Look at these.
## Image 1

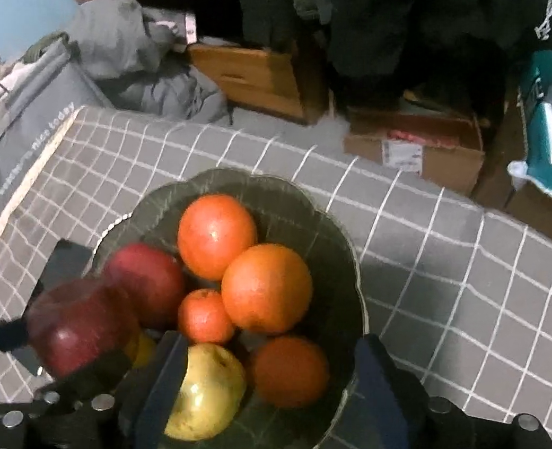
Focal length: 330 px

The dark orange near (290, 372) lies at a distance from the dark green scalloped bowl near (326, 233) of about 3.7in.
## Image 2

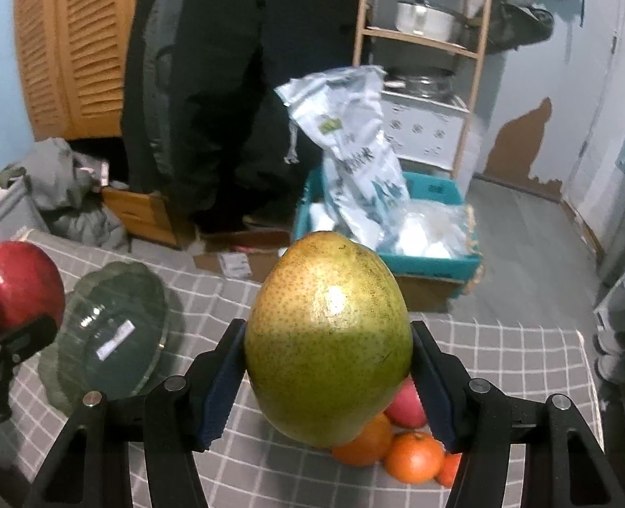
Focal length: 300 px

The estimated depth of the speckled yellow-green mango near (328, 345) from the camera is 3.3in.
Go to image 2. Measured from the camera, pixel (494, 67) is 27.9in away.
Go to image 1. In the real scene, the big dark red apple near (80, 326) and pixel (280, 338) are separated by 4.9in, point to point.
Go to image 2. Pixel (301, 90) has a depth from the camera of 17.5in.
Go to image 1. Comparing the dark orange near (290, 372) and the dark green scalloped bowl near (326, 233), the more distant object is the dark green scalloped bowl.
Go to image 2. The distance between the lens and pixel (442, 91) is 25.9in.
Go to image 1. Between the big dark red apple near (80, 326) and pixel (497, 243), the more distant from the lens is pixel (497, 243).
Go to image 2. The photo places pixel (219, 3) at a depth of 15.0in.
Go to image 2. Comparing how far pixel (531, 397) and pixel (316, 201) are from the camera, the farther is pixel (316, 201).
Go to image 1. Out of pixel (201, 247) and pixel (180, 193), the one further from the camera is pixel (180, 193).
